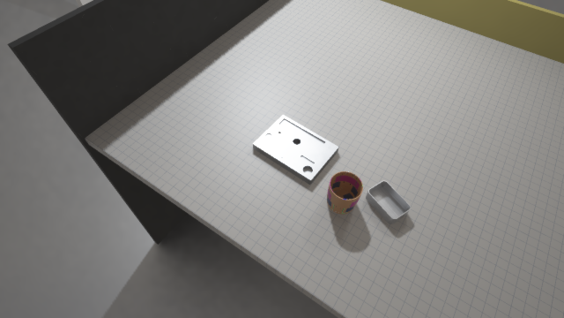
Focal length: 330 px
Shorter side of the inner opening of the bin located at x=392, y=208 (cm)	6 cm
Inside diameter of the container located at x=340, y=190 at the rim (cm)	7 cm
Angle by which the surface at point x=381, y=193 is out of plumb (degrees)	89°
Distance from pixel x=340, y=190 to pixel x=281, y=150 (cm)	19 cm
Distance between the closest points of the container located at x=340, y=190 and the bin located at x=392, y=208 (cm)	3 cm
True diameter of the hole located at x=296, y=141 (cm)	2 cm
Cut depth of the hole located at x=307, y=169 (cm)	1 cm
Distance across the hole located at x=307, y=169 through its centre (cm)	3 cm
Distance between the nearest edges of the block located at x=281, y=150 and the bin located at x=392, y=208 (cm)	13 cm
